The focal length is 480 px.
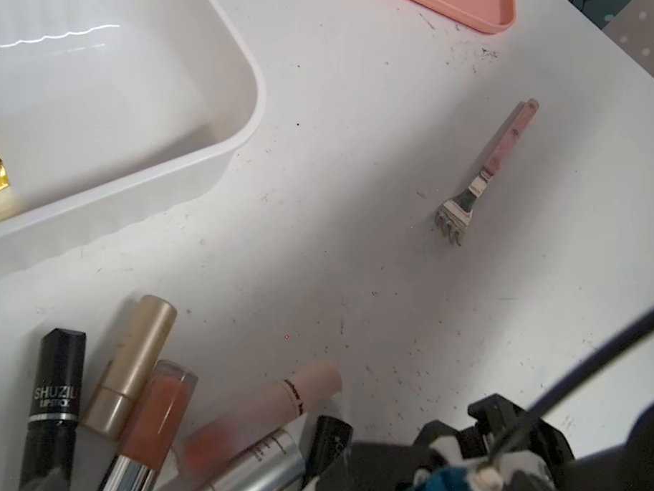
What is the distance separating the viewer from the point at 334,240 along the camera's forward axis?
12.57 inches

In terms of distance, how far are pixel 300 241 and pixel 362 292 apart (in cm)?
5.0

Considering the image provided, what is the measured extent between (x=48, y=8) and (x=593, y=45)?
545mm

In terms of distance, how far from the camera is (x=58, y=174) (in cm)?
26.4

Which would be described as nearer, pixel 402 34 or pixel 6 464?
pixel 6 464

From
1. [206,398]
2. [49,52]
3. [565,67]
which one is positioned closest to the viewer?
[206,398]

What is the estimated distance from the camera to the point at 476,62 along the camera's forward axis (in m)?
0.462

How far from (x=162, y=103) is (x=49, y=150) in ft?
0.250

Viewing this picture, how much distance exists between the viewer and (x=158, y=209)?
269 mm

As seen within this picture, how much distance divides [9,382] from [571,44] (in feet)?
1.918

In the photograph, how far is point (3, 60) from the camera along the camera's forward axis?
0.914 feet

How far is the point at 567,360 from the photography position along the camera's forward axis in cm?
35.0

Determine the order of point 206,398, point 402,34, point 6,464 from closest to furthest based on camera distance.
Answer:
point 6,464
point 206,398
point 402,34

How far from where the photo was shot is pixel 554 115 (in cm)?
47.1

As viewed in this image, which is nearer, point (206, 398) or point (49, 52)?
point (206, 398)

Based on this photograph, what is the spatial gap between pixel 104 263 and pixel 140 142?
7.9cm

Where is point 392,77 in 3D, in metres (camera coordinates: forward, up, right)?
(0.409, 0.134, 0.054)

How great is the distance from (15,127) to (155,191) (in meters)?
0.108

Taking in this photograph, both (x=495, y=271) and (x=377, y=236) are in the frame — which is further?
(x=495, y=271)

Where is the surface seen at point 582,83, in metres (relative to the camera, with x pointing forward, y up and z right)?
(0.512, 0.156, 0.258)

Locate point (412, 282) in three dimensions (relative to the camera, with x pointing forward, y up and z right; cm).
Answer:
(32.9, -2.2, 5.5)

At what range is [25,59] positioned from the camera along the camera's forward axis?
0.284 metres

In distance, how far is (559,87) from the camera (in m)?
0.495
